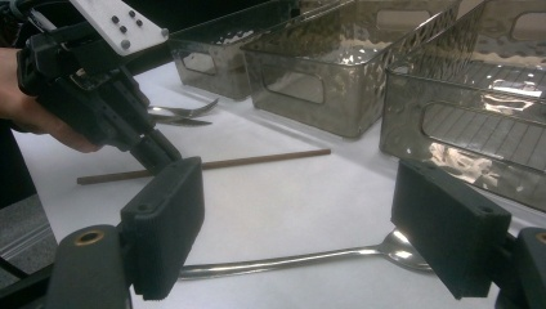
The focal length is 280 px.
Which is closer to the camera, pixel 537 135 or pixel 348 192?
pixel 537 135

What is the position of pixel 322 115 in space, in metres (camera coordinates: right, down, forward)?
(0.050, -0.040, 0.282)

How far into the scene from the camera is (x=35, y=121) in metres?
0.211

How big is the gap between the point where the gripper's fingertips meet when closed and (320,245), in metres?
0.097

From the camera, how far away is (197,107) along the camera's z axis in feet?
1.275

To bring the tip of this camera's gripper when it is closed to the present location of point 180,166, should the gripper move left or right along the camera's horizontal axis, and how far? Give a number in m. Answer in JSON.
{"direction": "left", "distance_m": 0.037}

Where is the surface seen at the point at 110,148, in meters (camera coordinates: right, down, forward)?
(-0.191, -0.007, 0.327)

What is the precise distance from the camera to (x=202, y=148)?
0.988ft

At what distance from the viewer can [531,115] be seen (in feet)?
0.524

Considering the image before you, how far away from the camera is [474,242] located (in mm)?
69

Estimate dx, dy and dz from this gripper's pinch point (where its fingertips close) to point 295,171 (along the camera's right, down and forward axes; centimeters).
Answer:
(1.2, 0.9, 14.0)

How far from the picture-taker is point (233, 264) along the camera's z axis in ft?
0.605

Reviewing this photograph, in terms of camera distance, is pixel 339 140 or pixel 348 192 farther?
pixel 339 140

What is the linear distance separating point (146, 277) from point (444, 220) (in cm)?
7.9

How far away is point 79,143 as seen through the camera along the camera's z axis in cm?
22.0

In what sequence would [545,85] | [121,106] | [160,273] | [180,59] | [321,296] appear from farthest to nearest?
[180,59] > [545,85] > [121,106] > [321,296] > [160,273]

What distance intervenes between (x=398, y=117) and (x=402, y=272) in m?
0.117

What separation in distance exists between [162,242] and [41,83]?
19.7 centimetres

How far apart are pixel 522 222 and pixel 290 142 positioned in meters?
0.189

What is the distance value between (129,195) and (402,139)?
245mm

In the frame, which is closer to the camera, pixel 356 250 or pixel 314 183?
pixel 356 250

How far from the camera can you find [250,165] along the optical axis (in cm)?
26.7

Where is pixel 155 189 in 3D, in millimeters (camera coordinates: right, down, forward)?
(-30, 9, 72)

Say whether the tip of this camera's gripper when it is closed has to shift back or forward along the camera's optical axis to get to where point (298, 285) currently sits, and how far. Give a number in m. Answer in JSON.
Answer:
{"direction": "forward", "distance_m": 0.056}

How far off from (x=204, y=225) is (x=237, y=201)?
33 mm

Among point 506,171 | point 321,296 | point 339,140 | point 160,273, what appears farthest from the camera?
point 339,140

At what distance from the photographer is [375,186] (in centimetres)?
22.5
